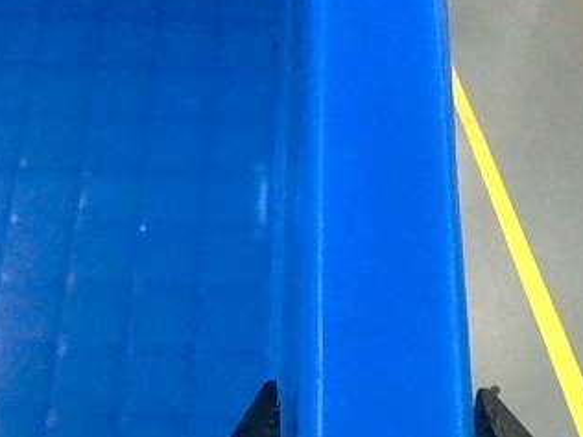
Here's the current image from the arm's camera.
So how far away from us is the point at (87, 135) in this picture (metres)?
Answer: Somewhere near 0.258 m.
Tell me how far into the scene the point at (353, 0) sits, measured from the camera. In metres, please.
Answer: Depth: 0.090 m.
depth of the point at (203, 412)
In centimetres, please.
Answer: It's roughly 22.3 cm from the lens.
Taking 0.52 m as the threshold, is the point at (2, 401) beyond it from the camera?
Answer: Nope
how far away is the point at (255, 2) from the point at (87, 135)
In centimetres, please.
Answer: I get 8.1 cm.
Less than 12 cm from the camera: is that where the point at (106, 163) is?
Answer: Nope
